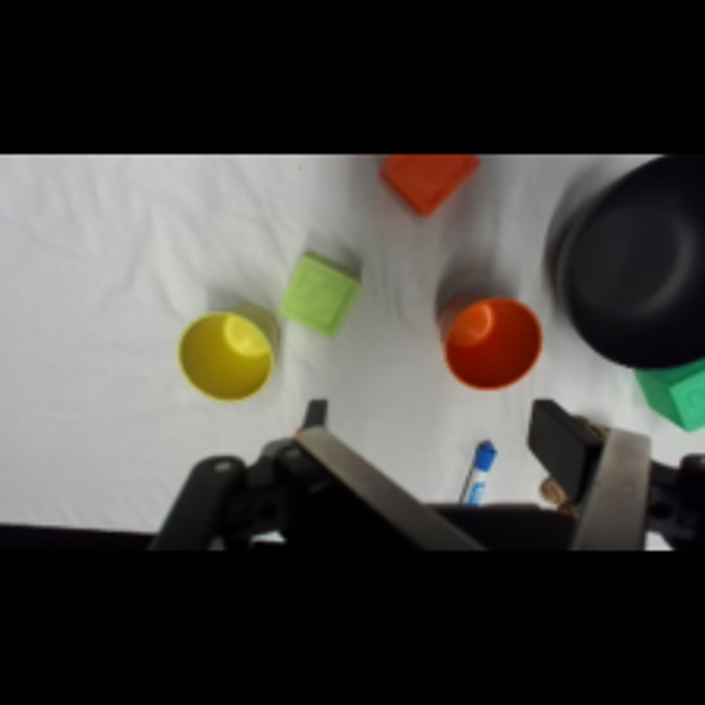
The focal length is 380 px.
Work out how far the blue pen at pixel (x=486, y=457) is from the camera's viewpoint.
16.9 inches
Any idea how wide the yellow cup at pixel (x=225, y=357) is?
3.6 inches
Jaw opening for the green block at pixel (x=319, y=297)?
2.0 inches
When you look at this photo, can you tell me which of the two, the orange cup at pixel (x=492, y=344) or the green block at pixel (x=319, y=297), is positioned farther away from the camera that took it?
The orange cup
